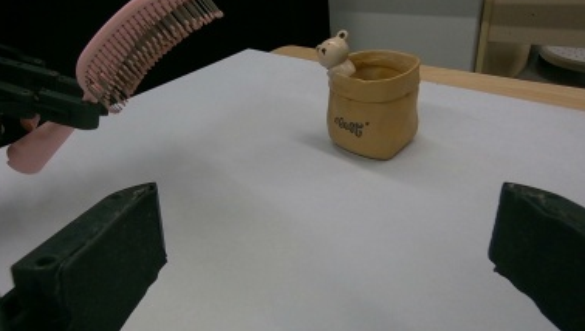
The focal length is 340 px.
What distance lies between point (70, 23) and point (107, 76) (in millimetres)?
1018

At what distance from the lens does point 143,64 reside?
24.6 cm

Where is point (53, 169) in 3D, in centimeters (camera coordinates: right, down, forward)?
(-28.3, 0.5, 39.7)

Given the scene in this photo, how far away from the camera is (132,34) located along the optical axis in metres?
0.227

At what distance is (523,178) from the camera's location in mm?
255

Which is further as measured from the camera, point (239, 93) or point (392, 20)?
point (392, 20)

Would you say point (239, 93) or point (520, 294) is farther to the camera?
point (239, 93)

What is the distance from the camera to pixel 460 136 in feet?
1.031

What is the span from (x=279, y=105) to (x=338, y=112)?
152 millimetres

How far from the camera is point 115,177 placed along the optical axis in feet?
1.185

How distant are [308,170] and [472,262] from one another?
0.503 ft

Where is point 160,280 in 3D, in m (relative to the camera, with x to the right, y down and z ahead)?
(-0.093, 0.081, 0.234)

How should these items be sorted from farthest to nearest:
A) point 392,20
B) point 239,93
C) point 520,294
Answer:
1. point 392,20
2. point 239,93
3. point 520,294

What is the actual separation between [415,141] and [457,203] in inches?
3.55

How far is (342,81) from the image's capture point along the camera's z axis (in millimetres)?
279

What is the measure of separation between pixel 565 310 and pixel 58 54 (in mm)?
1288

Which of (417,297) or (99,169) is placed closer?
(417,297)

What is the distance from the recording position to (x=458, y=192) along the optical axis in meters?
0.254

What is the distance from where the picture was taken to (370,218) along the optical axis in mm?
248

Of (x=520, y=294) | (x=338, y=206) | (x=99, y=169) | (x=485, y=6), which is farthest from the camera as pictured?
(x=485, y=6)

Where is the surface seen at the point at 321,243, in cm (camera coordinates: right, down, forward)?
(2.0, 5.5, 23.7)

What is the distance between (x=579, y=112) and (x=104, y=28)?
1.337 feet

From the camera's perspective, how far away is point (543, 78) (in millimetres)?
1641
